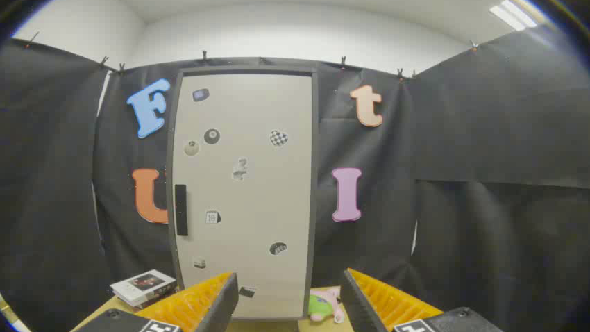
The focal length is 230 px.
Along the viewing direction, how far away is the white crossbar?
No white crossbar visible.
